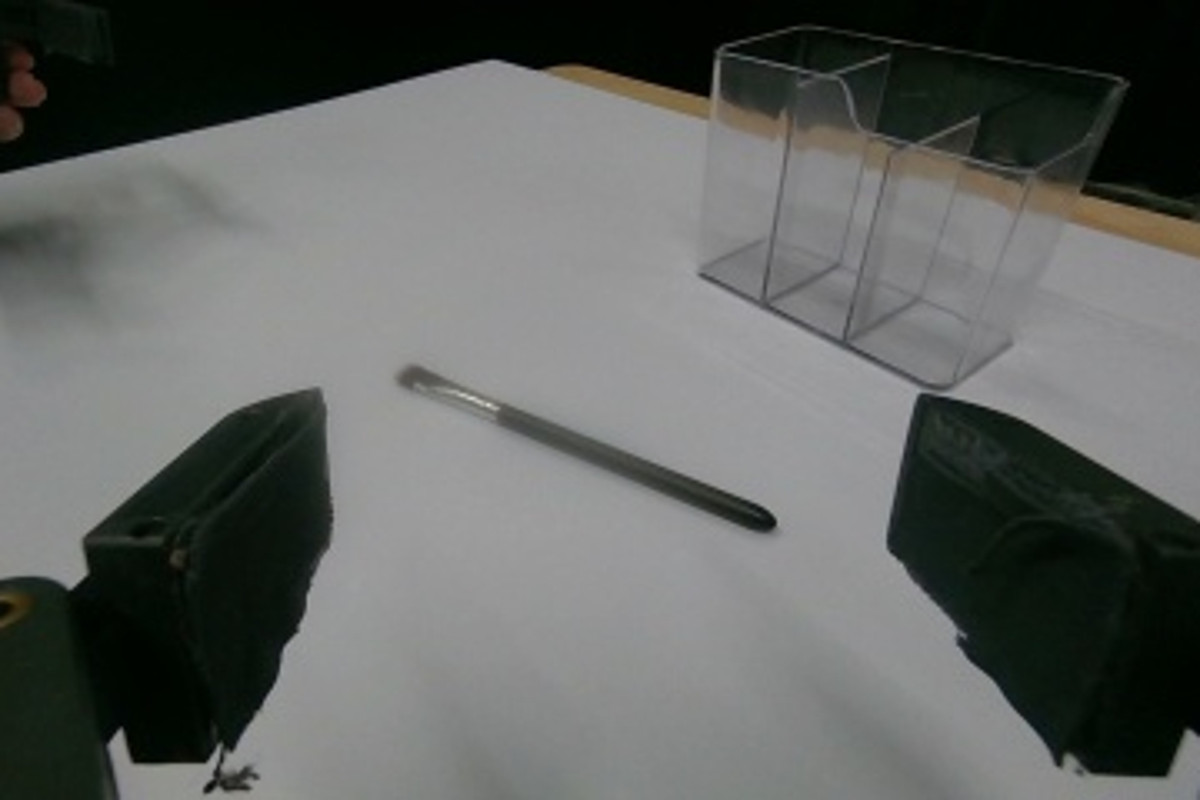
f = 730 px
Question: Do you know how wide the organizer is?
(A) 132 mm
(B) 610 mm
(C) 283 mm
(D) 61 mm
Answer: (A) 132 mm

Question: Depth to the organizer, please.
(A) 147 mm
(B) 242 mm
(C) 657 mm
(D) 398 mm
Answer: (B) 242 mm

